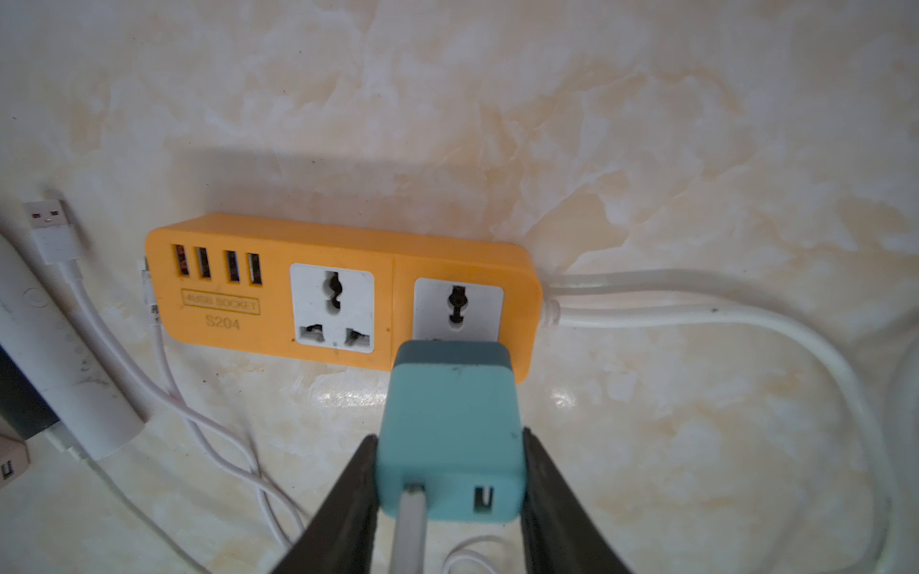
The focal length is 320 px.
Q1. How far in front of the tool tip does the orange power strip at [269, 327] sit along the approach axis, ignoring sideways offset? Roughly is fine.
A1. 2in

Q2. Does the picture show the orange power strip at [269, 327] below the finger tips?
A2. no

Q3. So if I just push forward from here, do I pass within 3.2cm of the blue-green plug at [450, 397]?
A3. yes

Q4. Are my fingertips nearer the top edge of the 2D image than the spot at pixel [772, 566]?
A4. yes

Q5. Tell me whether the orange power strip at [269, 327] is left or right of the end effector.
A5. left

